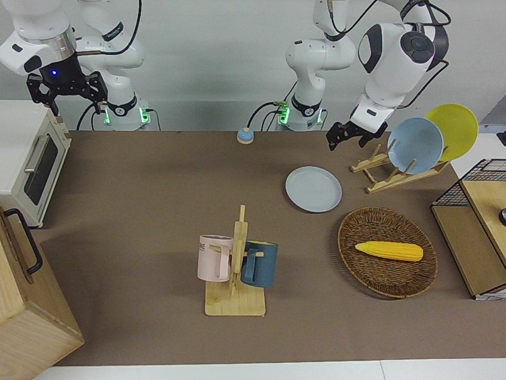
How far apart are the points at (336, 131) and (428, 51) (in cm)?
26.4
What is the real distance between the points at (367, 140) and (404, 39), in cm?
32.0
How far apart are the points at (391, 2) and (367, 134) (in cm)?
32.3
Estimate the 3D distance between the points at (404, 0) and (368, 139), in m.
0.338
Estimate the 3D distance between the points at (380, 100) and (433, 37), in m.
0.166
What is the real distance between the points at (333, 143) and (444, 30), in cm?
33.5
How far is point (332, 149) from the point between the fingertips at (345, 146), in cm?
5.2
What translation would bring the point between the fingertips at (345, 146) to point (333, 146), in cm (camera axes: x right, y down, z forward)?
-4.5, 0.2, -2.8
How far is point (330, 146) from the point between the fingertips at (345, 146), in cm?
5.8
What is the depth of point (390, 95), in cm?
69.8
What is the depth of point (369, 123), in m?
0.724
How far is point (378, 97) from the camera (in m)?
0.713
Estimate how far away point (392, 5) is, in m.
0.801
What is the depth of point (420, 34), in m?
0.630
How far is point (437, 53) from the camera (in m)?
0.698
